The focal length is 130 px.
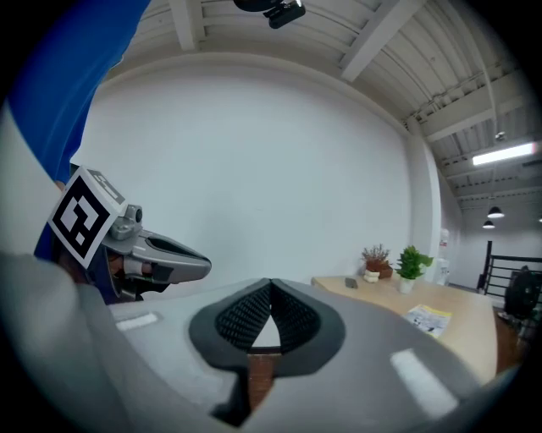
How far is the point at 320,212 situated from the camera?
857mm

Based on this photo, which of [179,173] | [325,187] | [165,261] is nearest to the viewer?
[165,261]

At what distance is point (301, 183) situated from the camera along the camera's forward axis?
83.9 cm

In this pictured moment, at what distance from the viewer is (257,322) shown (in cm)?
8.1

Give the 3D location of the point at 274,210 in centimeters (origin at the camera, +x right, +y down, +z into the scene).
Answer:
(1.4, -3.5, 80.0)

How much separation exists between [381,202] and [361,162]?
0.428 meters

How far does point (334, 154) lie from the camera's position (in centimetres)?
90.0

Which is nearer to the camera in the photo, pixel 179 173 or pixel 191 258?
pixel 191 258

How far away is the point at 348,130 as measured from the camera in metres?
0.948

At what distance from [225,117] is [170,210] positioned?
2.478ft

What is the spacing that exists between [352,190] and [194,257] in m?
1.108

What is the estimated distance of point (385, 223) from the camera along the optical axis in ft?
3.275

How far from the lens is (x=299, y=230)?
0.824 meters

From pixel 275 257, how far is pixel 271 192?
41.8 centimetres

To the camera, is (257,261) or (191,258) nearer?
(191,258)

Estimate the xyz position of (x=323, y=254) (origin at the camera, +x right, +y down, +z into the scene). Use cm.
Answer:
(35.9, 28.0, 85.0)

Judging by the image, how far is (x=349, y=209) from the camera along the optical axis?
0.908 meters
